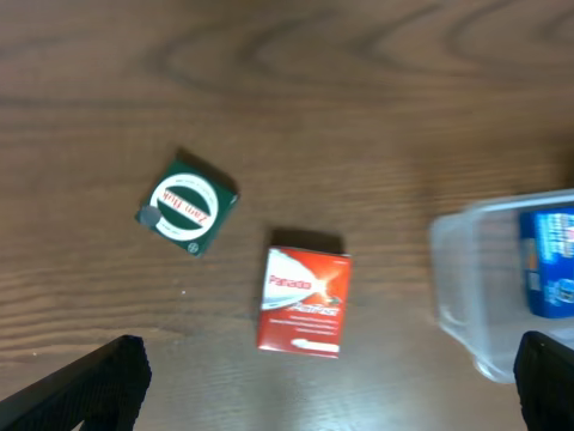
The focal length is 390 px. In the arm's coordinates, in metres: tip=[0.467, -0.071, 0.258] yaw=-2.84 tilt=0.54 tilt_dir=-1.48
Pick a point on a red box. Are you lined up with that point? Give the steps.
Red box: at (307, 277)
Where the gripper would land: (284, 273)
Error right in the image ~ 0.020 m
Error up in the image ~ -0.003 m
Image right, in the arm's axes = (cos(yaw), sin(yaw)) = (cos(-2.84), sin(-2.84)) = (-0.955, -0.297)
Image up, in the arm's axes = (-sin(yaw), cos(yaw)) = (0.297, -0.955)
Move = error right * image right + error up * image up = 0.020 * (-0.955, -0.297) + (-0.003) * (0.297, -0.955) = (-0.020, -0.003) m
Target = tip + move = (0.467, -0.071) + (-0.020, -0.003) = (0.447, -0.074) m
Distance to move = sqrt((-0.020)**2 + (-0.003)**2) = 0.02022 m
Lined up (within 0.02 m)? 0.02022 >= 0.02, so no
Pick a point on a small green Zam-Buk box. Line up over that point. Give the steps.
Small green Zam-Buk box: at (188, 207)
Where the gripper would land: (284, 273)
Error right in the image ~ -0.084 m
Error up in the image ~ 0.056 m
Image right, in the arm's axes = (cos(yaw), sin(yaw)) = (cos(-2.84), sin(-2.84)) = (-0.955, -0.297)
Image up, in the arm's axes = (-sin(yaw), cos(yaw)) = (0.297, -0.955)
Move = error right * image right + error up * image up = -0.084 * (-0.955, -0.297) + 0.056 * (0.297, -0.955) = (0.097, -0.029) m
Target = tip + move = (0.467, -0.071) + (0.097, -0.029) = (0.564, -0.100) m
Distance to move = sqrt(0.097**2 + (-0.029)**2) = 0.101 m
Lined up before moving (within 0.02 m)? 0.101 >= 0.02, so no
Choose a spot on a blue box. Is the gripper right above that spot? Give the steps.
Blue box: at (562, 261)
Where the gripper would land: (284, 273)
Error right in the image ~ 0.258 m
Error up in the image ~ 0.012 m
Image right, in the arm's axes = (cos(yaw), sin(yaw)) = (cos(-2.84), sin(-2.84)) = (-0.955, -0.297)
Image up, in the arm's axes = (-sin(yaw), cos(yaw)) = (0.297, -0.955)
Move = error right * image right + error up * image up = 0.258 * (-0.955, -0.297) + 0.012 * (0.297, -0.955) = (-0.243, -0.088) m
Target = tip + move = (0.467, -0.071) + (-0.243, -0.088) = (0.224, -0.159) m
Distance to move = sqrt((-0.243)**2 + (-0.088)**2) = 0.258 m
Lined up (within 0.02 m)? 0.258 >= 0.02, so no
